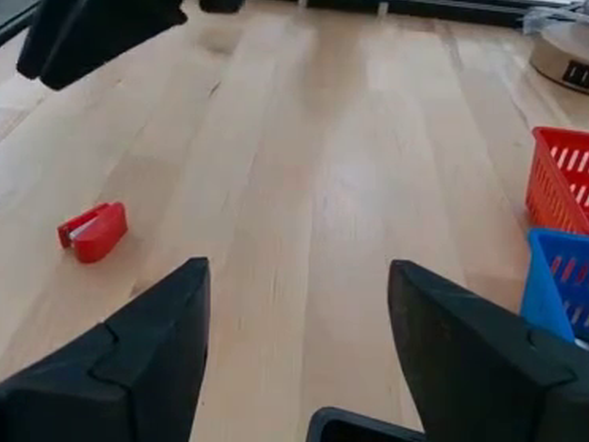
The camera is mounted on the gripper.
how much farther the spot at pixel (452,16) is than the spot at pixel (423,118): 9in
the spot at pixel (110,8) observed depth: 10in
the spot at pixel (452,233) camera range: 14in
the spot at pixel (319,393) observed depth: 9in
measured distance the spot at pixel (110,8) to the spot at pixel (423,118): 12in
